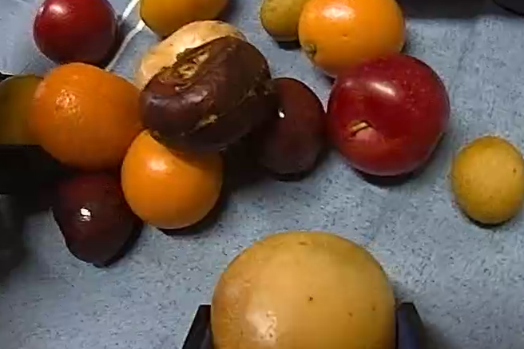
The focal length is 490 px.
Question: Turning the picture a quarter turn counterclockwise, is the tan round fruit at (305, 304) then below or above the red fruit at (389, 105)?
Answer: below

Question: Which side edge of the image, left or right, would the red fruit at (389, 105) reach first if pushed sideways along the shortest route out?
Answer: right

